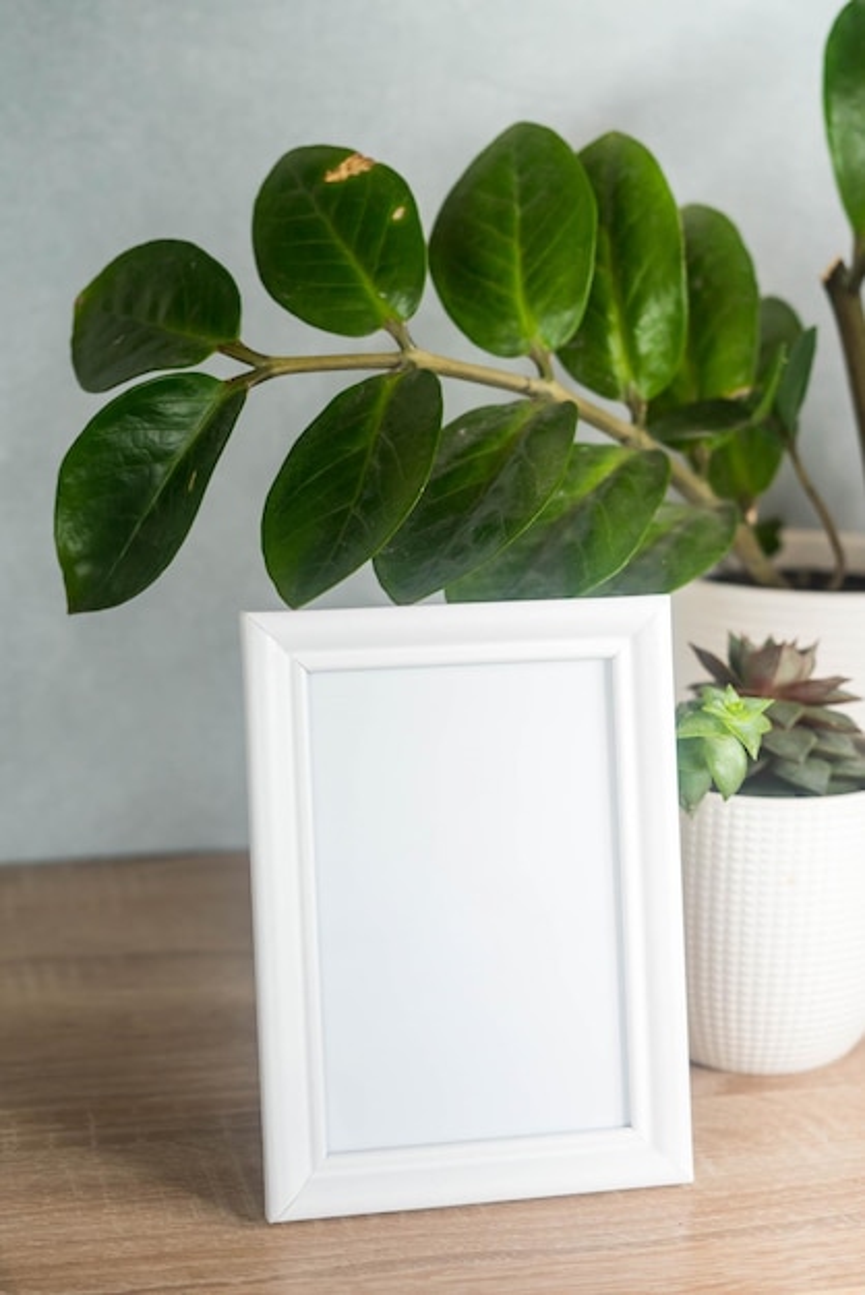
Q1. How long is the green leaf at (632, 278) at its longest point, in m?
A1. 0.089

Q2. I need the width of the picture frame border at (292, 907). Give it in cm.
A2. 11.8

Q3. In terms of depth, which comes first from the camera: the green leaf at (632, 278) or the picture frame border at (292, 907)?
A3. picture frame border

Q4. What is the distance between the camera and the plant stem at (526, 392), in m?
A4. 0.756

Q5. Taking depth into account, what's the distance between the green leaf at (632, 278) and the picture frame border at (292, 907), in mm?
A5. 266

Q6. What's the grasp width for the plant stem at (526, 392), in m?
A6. 0.007

